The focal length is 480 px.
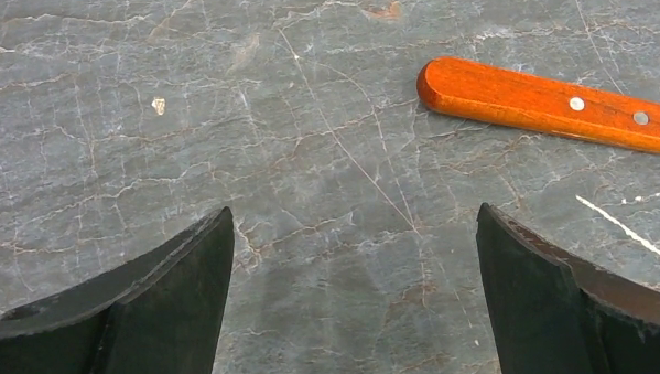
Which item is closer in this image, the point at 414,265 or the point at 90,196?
the point at 414,265

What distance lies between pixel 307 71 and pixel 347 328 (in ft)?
0.406

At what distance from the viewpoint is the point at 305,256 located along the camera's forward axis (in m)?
0.203

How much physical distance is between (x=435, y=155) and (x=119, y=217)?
14.3 cm

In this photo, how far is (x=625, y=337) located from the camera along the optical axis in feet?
0.215

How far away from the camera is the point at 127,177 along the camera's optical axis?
222 millimetres

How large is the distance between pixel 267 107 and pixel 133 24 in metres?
0.090

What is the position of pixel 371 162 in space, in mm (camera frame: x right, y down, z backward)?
(19, -11, -217)

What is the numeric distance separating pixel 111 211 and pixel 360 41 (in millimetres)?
143

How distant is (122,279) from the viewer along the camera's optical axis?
94 mm

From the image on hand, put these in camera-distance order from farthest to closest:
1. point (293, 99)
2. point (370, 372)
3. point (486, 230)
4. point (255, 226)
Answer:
point (293, 99)
point (255, 226)
point (370, 372)
point (486, 230)

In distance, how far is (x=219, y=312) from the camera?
13.3 centimetres

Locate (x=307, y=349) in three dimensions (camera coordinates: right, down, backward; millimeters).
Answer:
(-8, 63, -190)

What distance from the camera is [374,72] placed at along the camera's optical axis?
0.771 feet

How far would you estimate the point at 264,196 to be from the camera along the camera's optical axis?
21.4 cm

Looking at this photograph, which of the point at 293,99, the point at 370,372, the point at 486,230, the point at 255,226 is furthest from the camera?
the point at 293,99

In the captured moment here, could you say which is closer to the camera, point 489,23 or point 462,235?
point 462,235

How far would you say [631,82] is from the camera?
0.224m

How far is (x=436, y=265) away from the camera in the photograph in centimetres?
19.8

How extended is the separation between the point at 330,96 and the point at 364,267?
85 mm

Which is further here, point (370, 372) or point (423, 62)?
point (423, 62)

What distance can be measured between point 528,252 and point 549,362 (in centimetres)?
2.3

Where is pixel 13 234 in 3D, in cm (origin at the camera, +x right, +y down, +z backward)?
(-13.6, 2.0, -21.5)
